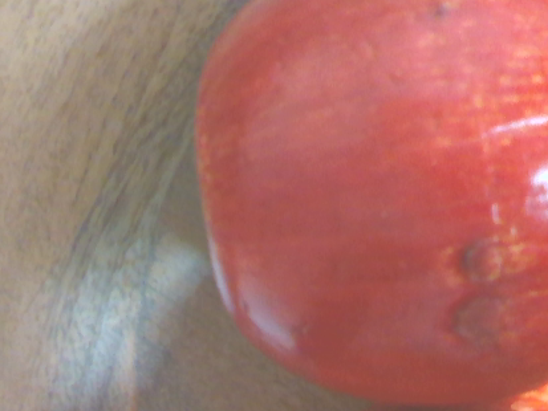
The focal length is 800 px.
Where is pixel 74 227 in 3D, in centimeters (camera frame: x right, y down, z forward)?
(-3.8, 0.4, 15.3)

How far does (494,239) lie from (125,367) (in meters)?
0.09

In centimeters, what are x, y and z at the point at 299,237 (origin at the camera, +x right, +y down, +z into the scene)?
(0.3, 0.4, 11.1)

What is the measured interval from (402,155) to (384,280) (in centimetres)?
1.7

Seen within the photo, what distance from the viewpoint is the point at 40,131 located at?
0.15m

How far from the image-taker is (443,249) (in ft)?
0.34

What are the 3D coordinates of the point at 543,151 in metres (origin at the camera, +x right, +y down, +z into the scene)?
(0.034, -0.007, 0.102)

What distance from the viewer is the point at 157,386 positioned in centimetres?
16.3

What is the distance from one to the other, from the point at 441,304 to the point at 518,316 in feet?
0.03

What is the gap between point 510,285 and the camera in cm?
10.5

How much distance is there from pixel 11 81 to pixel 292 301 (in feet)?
0.22

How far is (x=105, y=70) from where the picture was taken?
5.69 inches

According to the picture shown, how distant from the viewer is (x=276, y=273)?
0.378ft

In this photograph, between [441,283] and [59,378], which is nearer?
[441,283]

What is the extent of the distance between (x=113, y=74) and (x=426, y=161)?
0.220ft

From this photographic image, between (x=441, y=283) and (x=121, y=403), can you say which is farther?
(x=121, y=403)

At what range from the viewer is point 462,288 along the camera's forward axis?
10.5 cm

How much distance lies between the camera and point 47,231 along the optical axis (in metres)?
0.15

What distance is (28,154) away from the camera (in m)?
0.15
